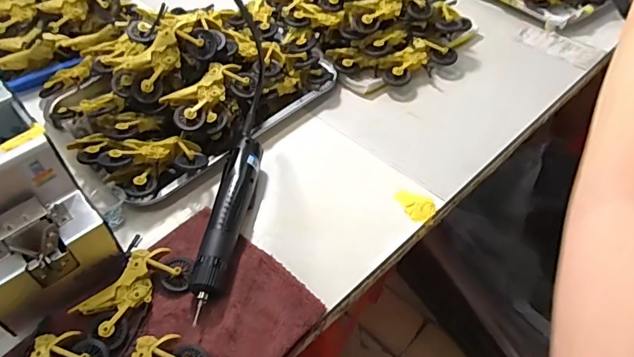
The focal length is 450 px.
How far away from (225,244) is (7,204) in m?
0.202

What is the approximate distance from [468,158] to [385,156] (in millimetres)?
98

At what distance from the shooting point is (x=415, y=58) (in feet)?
2.157

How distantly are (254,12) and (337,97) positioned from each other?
0.676 ft

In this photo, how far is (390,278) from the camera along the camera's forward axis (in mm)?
1258

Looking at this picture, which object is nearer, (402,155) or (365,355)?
(402,155)

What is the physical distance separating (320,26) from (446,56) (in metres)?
0.182

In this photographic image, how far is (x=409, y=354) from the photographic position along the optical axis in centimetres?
115.4

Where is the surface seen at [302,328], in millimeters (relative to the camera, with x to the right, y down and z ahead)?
(-14, 139, 412)

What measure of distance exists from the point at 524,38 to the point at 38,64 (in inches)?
28.15

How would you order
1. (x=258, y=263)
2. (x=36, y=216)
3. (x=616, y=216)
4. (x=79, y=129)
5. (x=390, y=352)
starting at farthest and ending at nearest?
(x=390, y=352)
(x=79, y=129)
(x=258, y=263)
(x=36, y=216)
(x=616, y=216)

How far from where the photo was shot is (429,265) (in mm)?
1253

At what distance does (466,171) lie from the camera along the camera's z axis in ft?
1.839

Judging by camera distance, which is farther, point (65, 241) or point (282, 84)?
point (282, 84)

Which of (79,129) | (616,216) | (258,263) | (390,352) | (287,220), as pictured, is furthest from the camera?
(390,352)

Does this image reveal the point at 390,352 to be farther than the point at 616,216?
Yes

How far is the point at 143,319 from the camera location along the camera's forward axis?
1.332 feet

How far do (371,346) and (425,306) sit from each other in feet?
0.619

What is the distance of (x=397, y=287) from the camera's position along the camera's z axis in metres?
1.247

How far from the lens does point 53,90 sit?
2.034 feet

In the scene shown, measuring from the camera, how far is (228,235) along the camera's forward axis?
459 millimetres

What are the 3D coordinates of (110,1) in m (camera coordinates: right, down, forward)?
(-0.298, -0.253, 0.654)

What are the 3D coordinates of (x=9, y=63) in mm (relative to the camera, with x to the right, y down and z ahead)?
(-425, -157, 609)
